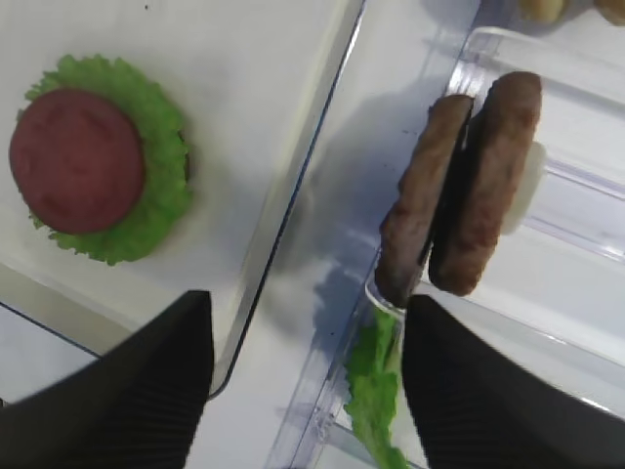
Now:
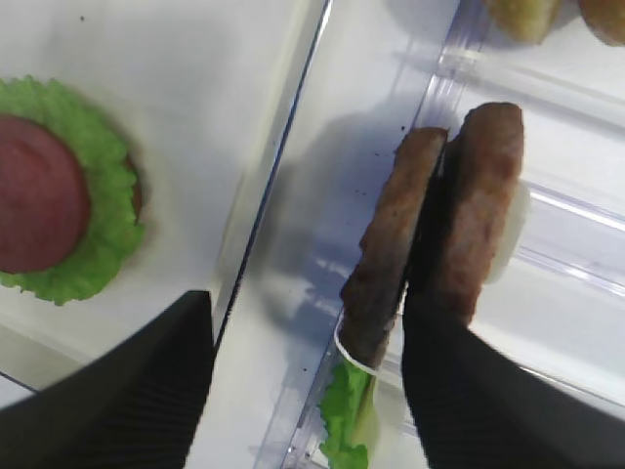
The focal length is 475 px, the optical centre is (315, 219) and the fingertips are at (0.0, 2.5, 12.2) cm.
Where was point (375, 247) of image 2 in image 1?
[412, 186]
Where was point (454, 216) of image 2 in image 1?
[481, 161]
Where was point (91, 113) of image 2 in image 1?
[151, 89]
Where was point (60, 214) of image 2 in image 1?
[118, 180]
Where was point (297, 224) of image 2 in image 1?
[327, 203]
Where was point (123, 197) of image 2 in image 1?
[176, 165]
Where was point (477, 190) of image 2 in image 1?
[501, 136]
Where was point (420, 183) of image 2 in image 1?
[451, 133]
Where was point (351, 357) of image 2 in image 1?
[382, 300]
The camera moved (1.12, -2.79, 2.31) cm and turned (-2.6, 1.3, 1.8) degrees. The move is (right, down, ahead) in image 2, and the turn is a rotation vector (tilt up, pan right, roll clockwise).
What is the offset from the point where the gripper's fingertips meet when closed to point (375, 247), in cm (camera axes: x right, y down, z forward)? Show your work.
Match in image 1: (412, 186)
Lens distortion: small
With the camera's turn undone = (412, 186) rotated by (2.6, -1.3, -1.8) degrees = (400, 162)
Disparity in y = 162 - 247 = -85 px
Pixels from centre = 162 - 219 = -57 px
Depth = (focal length * move down - pixels from centre * move ahead) / disparity = (475 * (-2.79) - (-57) * 2.31) / (-85) = (-1325.25 - (-131.67)) / (-85) = -1193.58 / (-85) = 14.0 cm
Right of the camera = (x - centre x) * depth / focal length = (375 - 315) * 14.0 / 475 = 1.8 cm
Down from the camera = (y - centre y) * depth / focal length = (247 - 219) * 14.0 / 475 = 0.8 cm
Offset = (right, down, depth) - fingertips = (1.8, 0.8, 14.0) - (0.0, 2.5, 12.2) = (1.8, -1.7, 1.8) cm
Between the fingers? no
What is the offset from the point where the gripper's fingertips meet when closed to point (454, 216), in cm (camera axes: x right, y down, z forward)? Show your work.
Match in image 1: (481, 161)
Lens distortion: small
With the camera's turn undone = (481, 161) rotated by (2.6, -1.3, -1.8) degrees = (468, 134)
Disparity in y = 134 - 216 = -82 px
Pixels from centre = 134 - 219 = -85 px
Depth = (focal length * move down - pixels from centre * move ahead) / disparity = (475 * (-2.79) - (-85) * 2.31) / (-82) = (-1325.25 - (-196.35)) / (-82) = -1128.9 / (-82) = 13.8 cm
Right of the camera = (x - centre x) * depth / focal length = (454 - 315) * 13.8 / 475 = 4.0 cm
Down from the camera = (y - centre y) * depth / focal length = (216 - 219) * 13.8 / 475 = -0.1 cm
Offset = (right, down, depth) - fingertips = (4.0, -0.1, 13.8) - (0.0, 2.5, 12.2) = (4.0, -2.6, 1.6) cm
Between the fingers? no
